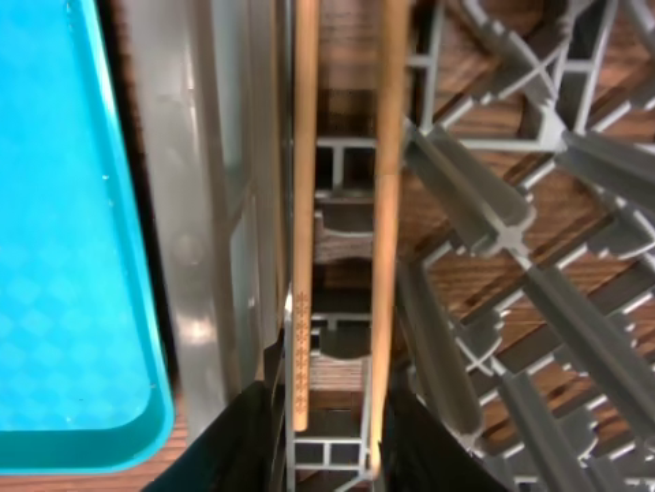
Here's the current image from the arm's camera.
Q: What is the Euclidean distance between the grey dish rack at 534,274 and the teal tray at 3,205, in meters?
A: 0.212
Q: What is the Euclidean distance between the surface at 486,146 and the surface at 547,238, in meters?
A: 0.053
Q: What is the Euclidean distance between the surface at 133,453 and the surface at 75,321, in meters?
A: 0.072
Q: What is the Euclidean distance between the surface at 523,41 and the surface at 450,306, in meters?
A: 0.106
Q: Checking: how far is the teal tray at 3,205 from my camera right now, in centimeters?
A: 17.3
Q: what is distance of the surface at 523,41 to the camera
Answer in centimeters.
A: 14.4
